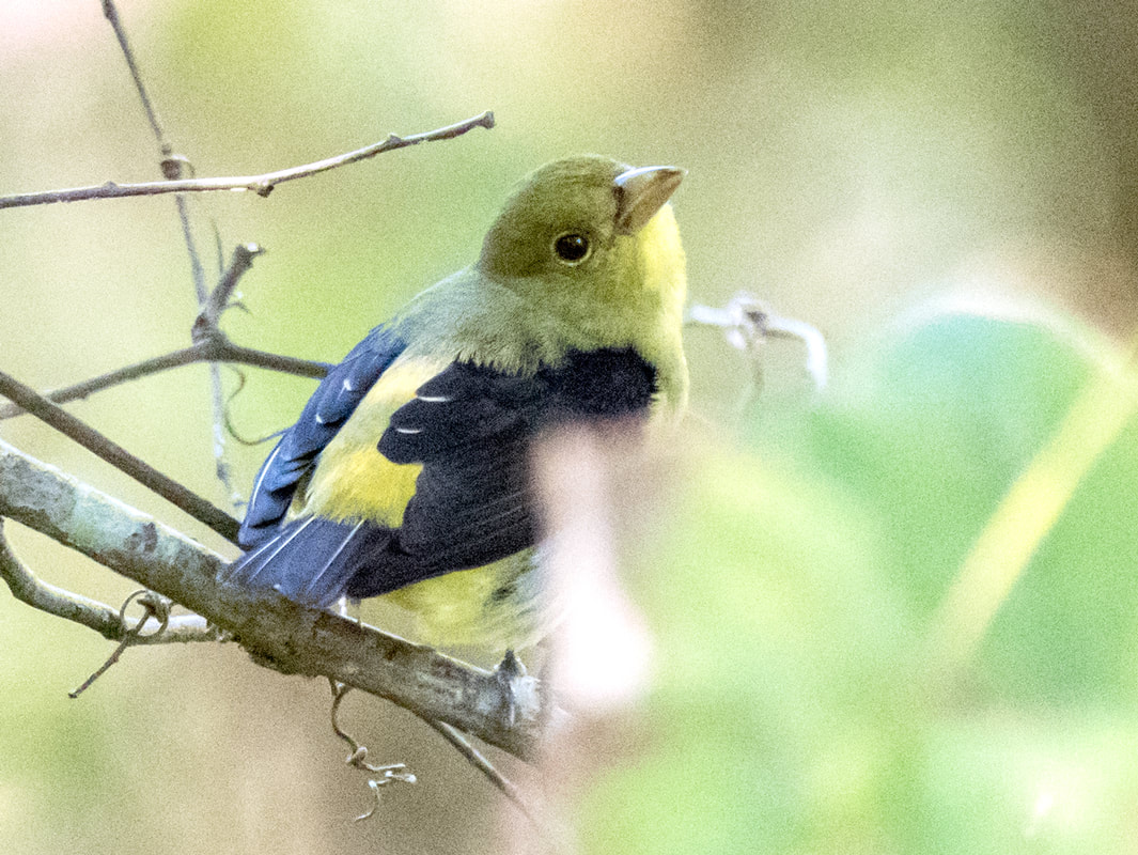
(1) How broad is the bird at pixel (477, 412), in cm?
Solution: 7.2cm
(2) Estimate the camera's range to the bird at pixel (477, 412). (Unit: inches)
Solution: 14.5in
